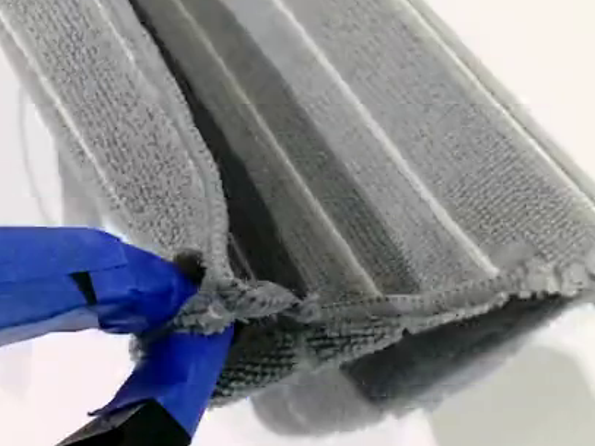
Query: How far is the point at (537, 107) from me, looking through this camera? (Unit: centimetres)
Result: approx. 17.2cm
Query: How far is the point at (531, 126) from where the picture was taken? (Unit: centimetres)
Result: approx. 17.0cm
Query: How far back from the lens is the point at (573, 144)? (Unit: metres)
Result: approx. 0.167m
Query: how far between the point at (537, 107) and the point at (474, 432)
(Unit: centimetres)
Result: approx. 8.8cm
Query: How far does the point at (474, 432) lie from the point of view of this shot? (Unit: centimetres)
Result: approx. 18.2cm
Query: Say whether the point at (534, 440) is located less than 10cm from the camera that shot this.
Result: no
